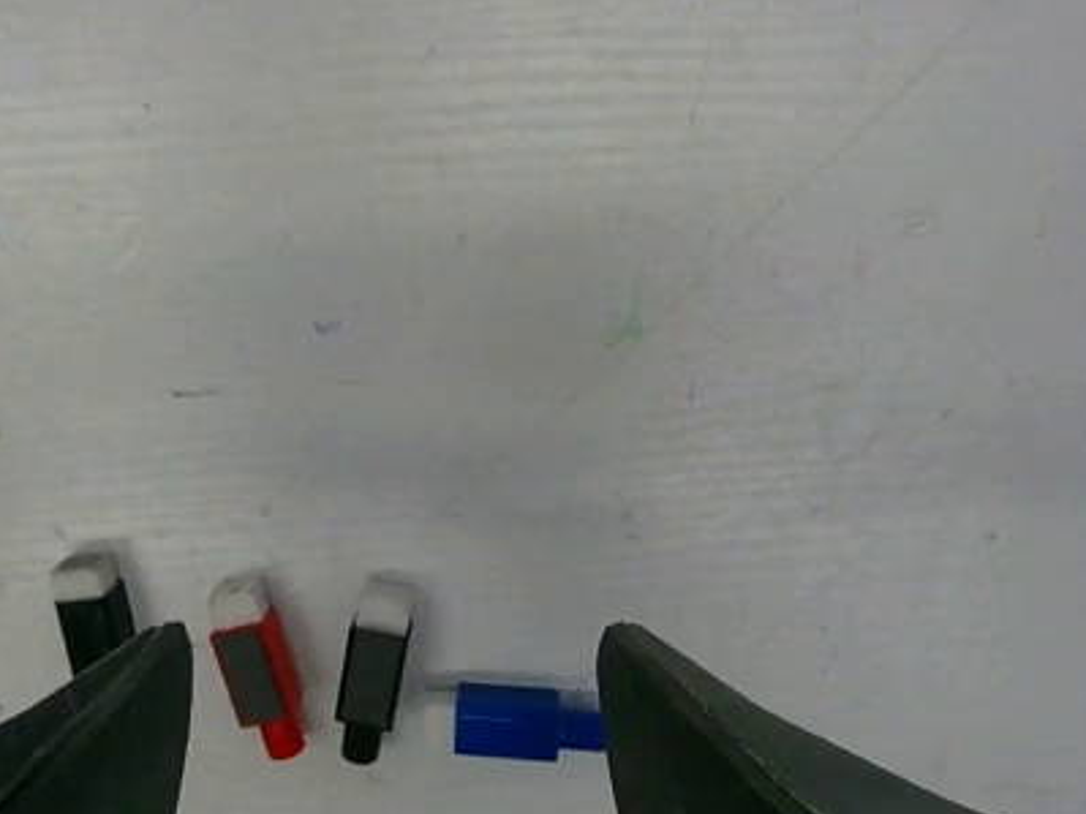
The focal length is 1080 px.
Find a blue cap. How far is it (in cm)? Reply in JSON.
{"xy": [504, 722], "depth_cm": 23.0}
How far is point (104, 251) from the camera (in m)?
0.225
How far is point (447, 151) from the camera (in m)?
0.212
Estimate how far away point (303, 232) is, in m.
0.219
